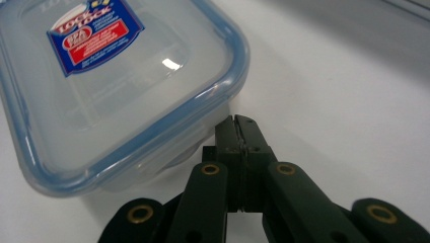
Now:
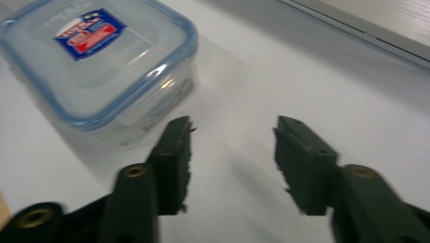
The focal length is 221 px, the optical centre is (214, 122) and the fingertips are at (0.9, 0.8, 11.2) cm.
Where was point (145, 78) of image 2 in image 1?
[159, 125]
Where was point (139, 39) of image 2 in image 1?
[158, 54]
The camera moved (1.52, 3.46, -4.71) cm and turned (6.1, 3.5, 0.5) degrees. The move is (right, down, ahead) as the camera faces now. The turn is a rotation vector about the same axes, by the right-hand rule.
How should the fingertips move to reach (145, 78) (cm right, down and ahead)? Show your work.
Match in image 1: (159, 125)
Lens distortion: small
With the camera's turn undone = (159, 125) rotated by (-6.1, -3.5, -0.5) degrees = (144, 149)
Shift in y = 149 − 78 = 71 px
Pixels from centre = 149 − 122 = 27 px
Depth = (focal length × move down − pixels from centre × move ahead) / shift = (221 × 3.46 − 27 × (-4.71)) / 71 = (764.66 − (-127.17)) / 71 = 891.83 / 71 = 12.6 cm
Right of the camera = (x − centre x) × depth / focal length = (145 − 214) × 12.6 / 221 = -3.9 cm
Down from the camera = (y − centre y) × depth / focal length = (78 − 122) × 12.6 / 221 = -2.5 cm
Offset = (right, down, depth) − fingertips = (-3.9, -2.5, 12.6) − (0.9, 0.8, 11.2) = (-4.8, -3.3, 1.4) cm
Between the fingers? no
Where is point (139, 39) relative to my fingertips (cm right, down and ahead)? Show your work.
Match in image 1: (158, 54)
Lens distortion: small
With the camera's turn undone = (158, 54) rotated by (-6.1, -3.5, -0.5) degrees = (145, 79)
Shift in y = 79 − 39 = 40 px
Pixels from centre = 79 − 122 = -43 px
Depth = (focal length × move down − pixels from centre × move ahead) / shift = (221 × 3.46 − (-43) × (-4.71)) / 40 = (764.66 − 202.53) / 40 = 562.13 / 40 = 14.1 cm
Right of the camera = (x − centre x) × depth / focal length = (139 − 214) × 14.1 / 221 = -4.8 cm
Down from the camera = (y − centre y) × depth / focal length = (39 − 122) × 14.1 / 221 = -5.3 cm
Offset = (right, down, depth) − fingertips = (-4.8, -5.3, 14.1) − (0.9, 0.8, 11.2) = (-5.7, -6.1, 2.9) cm
Between the fingers? no
